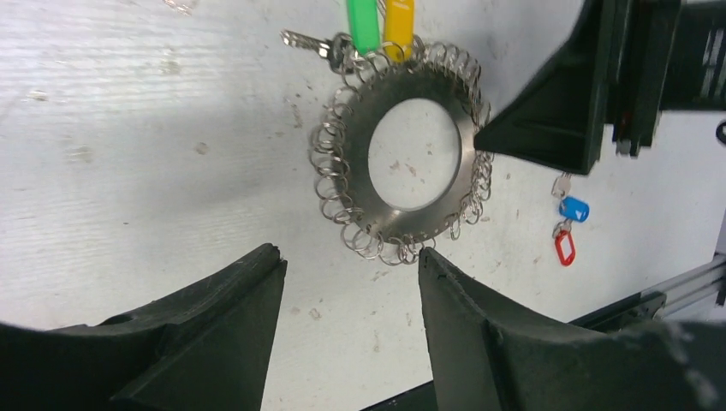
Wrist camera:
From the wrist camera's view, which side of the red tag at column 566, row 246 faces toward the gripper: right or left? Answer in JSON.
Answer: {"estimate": "left"}
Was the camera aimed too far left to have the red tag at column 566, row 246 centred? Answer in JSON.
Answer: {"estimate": "yes"}
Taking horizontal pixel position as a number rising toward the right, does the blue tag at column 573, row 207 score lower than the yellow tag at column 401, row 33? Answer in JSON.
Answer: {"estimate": "no"}
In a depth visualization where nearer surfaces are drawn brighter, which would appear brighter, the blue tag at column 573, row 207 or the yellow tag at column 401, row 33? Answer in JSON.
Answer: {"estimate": "the yellow tag"}
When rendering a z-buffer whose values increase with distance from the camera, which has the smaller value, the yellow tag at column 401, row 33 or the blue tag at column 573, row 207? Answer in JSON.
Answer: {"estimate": "the yellow tag"}
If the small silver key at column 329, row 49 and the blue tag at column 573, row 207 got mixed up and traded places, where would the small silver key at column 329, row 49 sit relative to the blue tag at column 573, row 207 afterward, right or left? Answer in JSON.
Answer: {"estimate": "right"}
